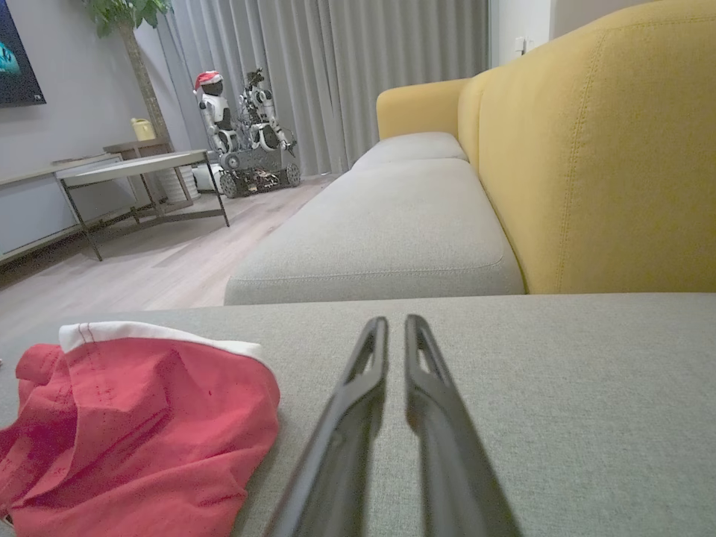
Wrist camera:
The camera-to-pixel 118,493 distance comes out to 0.19 m.
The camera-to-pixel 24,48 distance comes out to 2.47 m.
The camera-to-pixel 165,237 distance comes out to 2.46 m.
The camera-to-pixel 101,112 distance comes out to 3.02 m.
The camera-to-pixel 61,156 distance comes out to 2.68 m.
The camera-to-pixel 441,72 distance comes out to 3.39 m.
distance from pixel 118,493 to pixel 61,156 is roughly 3.24 m
